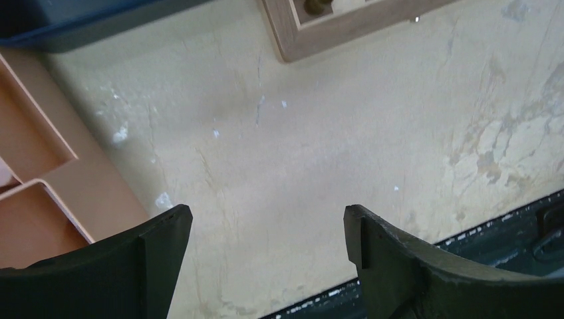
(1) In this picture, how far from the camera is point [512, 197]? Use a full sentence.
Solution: Measured from the camera, point [512, 197] is 37.3 centimetres away.
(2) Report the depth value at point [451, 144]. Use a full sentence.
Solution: Point [451, 144] appears at a camera distance of 33.2 centimetres.
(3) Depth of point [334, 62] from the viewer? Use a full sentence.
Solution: Point [334, 62] appears at a camera distance of 27.9 centimetres.
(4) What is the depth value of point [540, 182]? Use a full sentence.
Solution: Measured from the camera, point [540, 182] is 37.7 centimetres away.
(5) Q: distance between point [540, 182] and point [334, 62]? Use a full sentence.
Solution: The 3D distance between point [540, 182] and point [334, 62] comes to 33.2 centimetres.
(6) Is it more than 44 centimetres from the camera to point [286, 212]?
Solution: Nope
